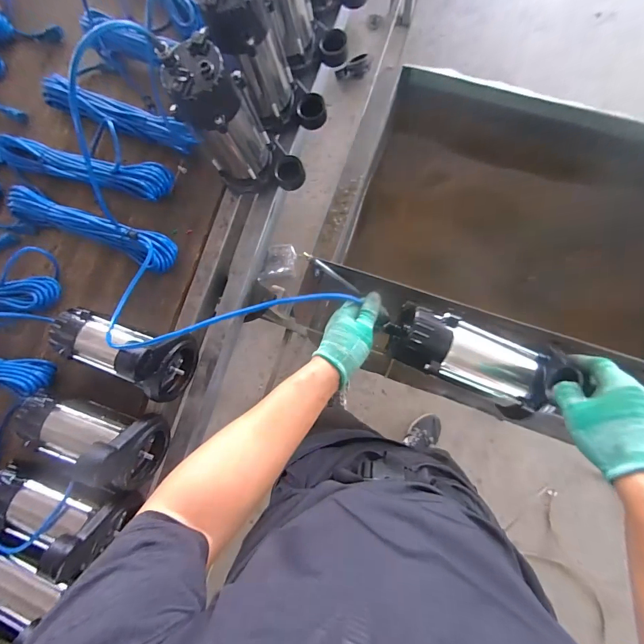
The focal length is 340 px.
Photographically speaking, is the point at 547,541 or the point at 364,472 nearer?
the point at 364,472

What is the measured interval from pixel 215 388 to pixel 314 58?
25.92 inches

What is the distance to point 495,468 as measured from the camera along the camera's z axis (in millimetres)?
1239

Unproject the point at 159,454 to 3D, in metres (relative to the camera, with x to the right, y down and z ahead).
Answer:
(-0.292, 0.238, 0.611)

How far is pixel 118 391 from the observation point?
0.718 meters

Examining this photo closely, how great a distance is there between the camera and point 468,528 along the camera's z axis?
1.048 feet

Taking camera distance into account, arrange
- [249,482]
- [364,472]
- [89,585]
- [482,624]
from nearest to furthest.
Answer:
1. [482,624]
2. [89,585]
3. [249,482]
4. [364,472]

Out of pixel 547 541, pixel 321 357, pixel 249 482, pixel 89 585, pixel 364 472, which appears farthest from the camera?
pixel 547 541

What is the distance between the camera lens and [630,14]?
4.477ft

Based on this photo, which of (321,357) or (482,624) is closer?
(482,624)

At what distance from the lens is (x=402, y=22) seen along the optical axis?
4.643 ft

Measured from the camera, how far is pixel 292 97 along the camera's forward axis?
24.90 inches

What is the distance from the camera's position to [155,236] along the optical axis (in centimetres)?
63.7

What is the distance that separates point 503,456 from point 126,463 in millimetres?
1226

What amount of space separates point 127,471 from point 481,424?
116.5 cm

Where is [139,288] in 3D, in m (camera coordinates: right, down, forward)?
(-0.359, -0.066, 0.667)

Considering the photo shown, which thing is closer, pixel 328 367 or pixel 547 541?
pixel 328 367

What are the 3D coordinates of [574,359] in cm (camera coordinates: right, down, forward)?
(31.8, 4.7, 42.8)

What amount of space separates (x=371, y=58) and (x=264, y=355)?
129.3cm

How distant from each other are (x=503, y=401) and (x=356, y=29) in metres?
1.752

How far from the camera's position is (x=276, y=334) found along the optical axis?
1360 millimetres

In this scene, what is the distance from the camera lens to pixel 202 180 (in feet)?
2.159

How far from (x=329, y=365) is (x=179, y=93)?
0.395 meters
